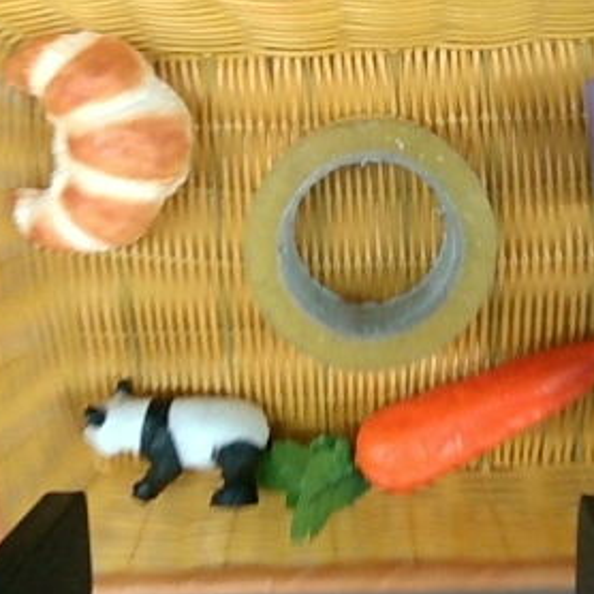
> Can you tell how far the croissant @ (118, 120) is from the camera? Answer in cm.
Approximately 35.0 centimeters
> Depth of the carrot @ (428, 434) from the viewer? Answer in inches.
Approximately 15.5 inches
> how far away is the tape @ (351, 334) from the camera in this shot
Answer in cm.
Approximately 37.1 centimeters
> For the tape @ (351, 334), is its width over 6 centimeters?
Yes
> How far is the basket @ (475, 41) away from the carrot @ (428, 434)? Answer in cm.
Approximately 18.6 centimeters
